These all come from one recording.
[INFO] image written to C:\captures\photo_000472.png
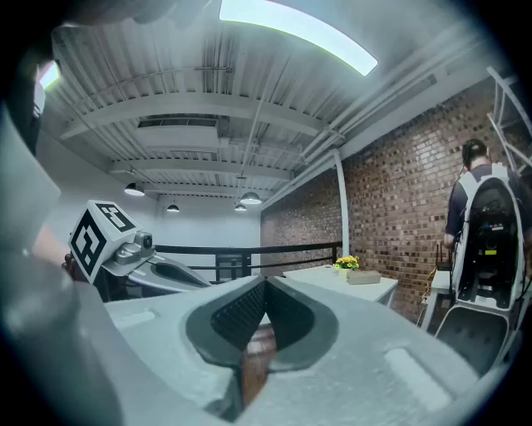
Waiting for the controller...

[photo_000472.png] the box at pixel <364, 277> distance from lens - 2.4 ft.
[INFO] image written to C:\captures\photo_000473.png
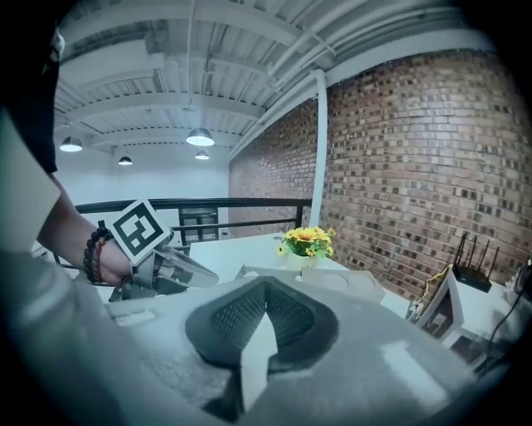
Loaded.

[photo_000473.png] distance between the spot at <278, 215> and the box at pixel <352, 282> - 5.9 ft.
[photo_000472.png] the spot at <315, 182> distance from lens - 8.6 ft.
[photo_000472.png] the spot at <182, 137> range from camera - 5.1 ft.
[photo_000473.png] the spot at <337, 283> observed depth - 1.0 ft.
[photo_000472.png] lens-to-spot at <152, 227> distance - 14.4 ft.
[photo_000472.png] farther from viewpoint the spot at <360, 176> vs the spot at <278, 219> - The spot at <278, 219>.
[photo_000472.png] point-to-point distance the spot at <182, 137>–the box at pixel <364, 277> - 9.0 ft.
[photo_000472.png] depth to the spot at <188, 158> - 8.8 ft.
